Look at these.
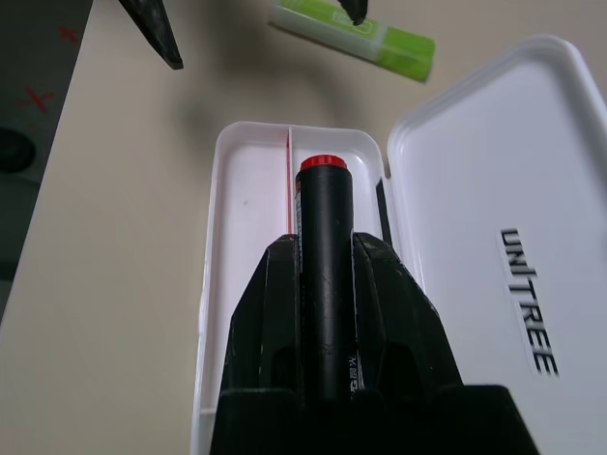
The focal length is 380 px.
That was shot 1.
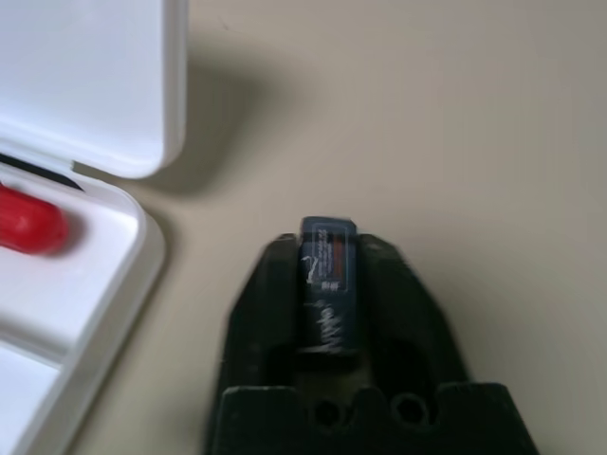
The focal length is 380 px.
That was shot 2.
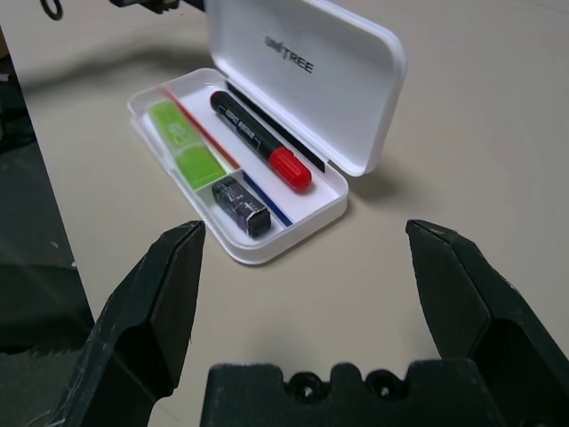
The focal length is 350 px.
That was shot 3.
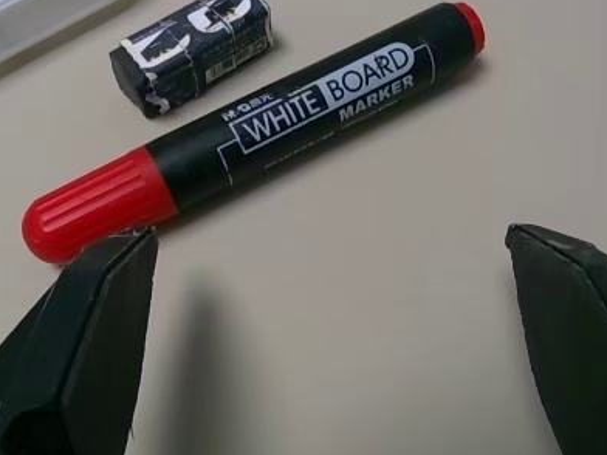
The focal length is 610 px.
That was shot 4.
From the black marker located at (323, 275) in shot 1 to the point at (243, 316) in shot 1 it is 3.3 cm.
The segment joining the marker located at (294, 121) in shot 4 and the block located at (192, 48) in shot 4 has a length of 3.5 cm.
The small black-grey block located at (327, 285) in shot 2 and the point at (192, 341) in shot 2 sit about 4.3 cm from each other.
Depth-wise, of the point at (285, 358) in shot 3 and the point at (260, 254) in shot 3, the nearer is the point at (285, 358) in shot 3.
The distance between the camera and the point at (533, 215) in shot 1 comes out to 14.4 cm.
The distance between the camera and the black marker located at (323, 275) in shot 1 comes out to 11.4 cm.
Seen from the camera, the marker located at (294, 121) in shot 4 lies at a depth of 14.3 cm.
